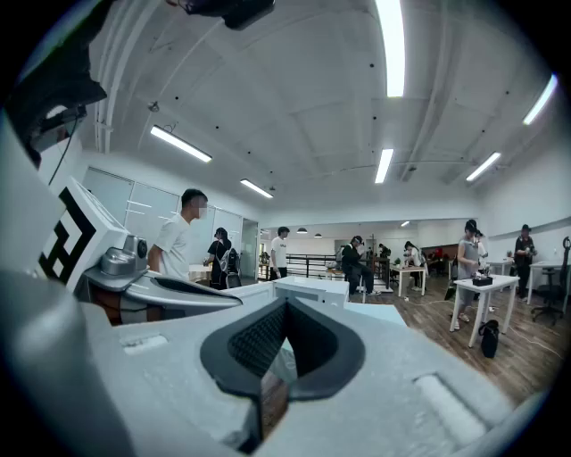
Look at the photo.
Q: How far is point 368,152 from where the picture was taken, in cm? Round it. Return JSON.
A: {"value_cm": 274}
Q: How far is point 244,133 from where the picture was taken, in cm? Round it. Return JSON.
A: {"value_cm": 254}
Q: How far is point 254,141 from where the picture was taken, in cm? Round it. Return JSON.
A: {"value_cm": 278}
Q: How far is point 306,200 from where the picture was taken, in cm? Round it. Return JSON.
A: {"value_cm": 470}
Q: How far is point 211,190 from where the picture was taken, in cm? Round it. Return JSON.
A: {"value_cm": 356}
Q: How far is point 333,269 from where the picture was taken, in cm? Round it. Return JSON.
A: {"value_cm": 322}
